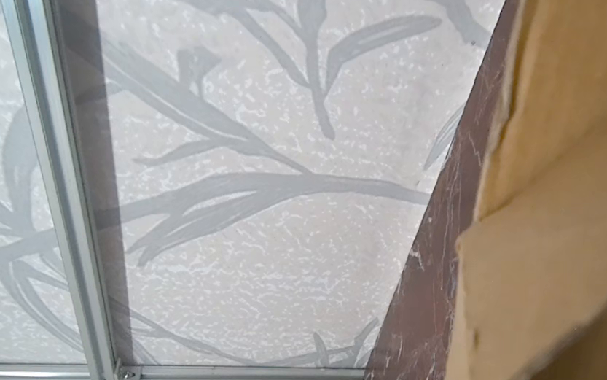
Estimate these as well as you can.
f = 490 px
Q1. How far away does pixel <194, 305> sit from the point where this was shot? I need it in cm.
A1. Approximately 75.9cm.

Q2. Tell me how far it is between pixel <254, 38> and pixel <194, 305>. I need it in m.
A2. ~0.388m

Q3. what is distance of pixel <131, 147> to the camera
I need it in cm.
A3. That's 60.7cm.

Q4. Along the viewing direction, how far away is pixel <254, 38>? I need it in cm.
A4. Roughly 52.8cm from the viewpoint.

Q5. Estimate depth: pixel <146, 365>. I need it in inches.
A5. Its depth is about 33.1in.

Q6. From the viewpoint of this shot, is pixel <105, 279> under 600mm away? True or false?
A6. false

